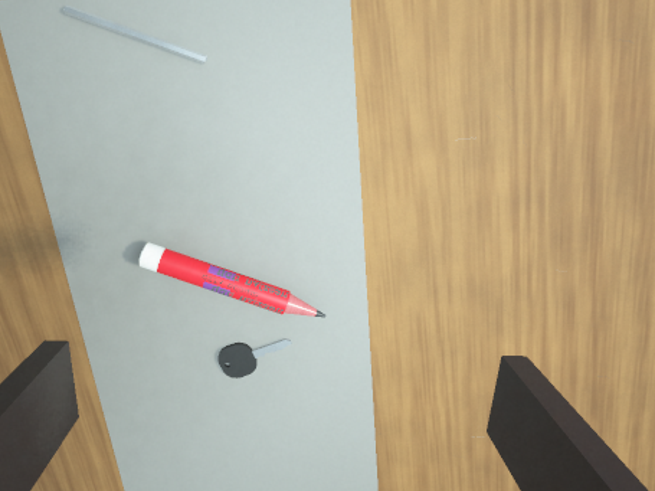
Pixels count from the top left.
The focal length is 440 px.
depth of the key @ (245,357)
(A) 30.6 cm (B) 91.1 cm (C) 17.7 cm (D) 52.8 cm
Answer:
A
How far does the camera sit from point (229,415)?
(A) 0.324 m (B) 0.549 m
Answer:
A
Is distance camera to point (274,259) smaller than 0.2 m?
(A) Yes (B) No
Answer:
B
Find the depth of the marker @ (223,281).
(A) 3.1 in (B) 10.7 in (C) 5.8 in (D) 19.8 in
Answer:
B
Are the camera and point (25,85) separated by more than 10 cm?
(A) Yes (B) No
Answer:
A
